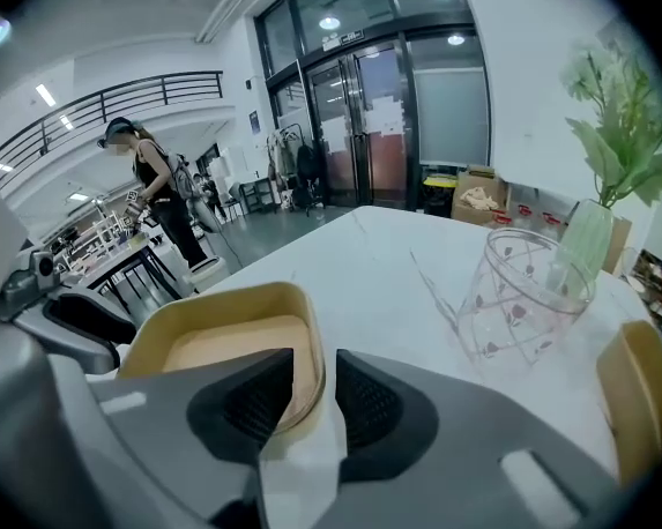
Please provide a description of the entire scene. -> A grey gripper with black fingertips extends over a white marbled table that holds a tan tray, a clear patterned glass vessel and a pale green vase with leafy stems. Behind the table is a bright, high-ceilinged room with dark-framed glass doors and cardboard boxes near the wall. On the left, a person in dark clothing and a cap stands beside another table, below a balcony with a black railing.
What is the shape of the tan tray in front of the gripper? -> It is roughly rectangular with rounded corners.
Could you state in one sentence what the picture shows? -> The picture shows a robotic gripper over a white table bearing a tan tray, a clear glass vessel and a vase of greenery, with a person standing in the room behind.
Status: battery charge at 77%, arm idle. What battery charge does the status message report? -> 77%
Please tell me the depth of the container at (224, 336) as seen from the camera. -> 14.2cm
Not the pixel distance, the real one: how far is point (235, 203) from point (268, 289)? -> 426.4cm
